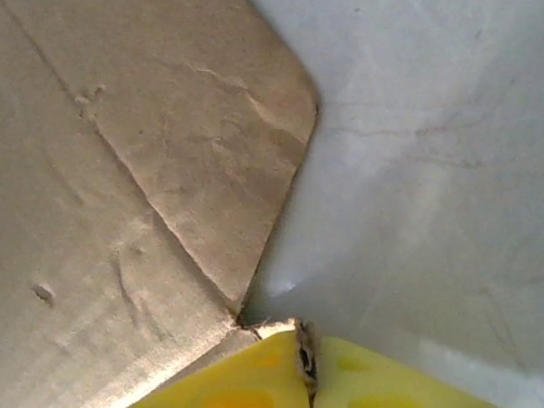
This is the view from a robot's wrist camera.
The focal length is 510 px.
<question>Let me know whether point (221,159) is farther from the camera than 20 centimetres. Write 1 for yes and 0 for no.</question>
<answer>0</answer>
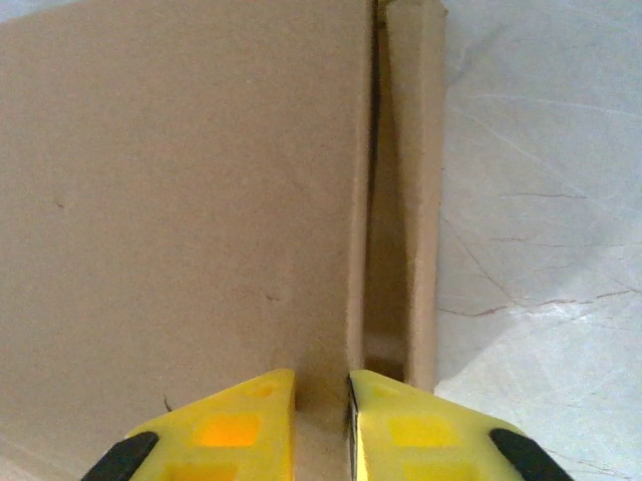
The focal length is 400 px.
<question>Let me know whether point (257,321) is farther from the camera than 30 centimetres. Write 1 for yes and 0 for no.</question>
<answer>0</answer>
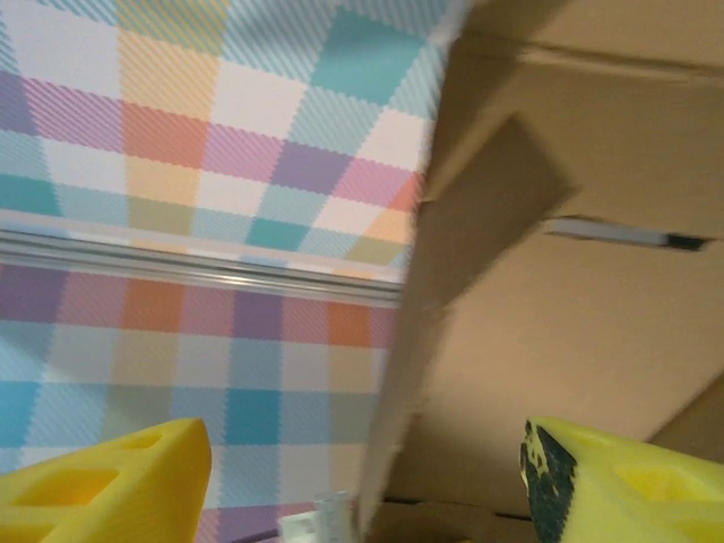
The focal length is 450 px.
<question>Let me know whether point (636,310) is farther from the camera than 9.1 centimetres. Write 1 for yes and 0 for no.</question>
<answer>1</answer>
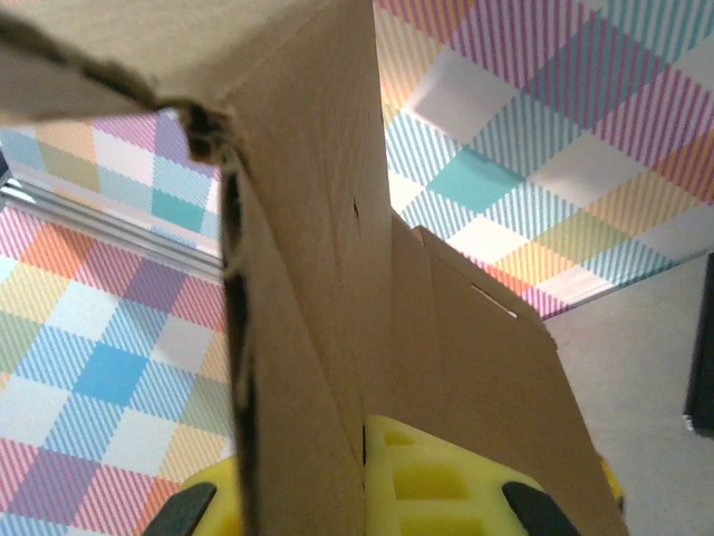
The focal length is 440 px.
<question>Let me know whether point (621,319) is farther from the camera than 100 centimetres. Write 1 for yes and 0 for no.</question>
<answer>0</answer>
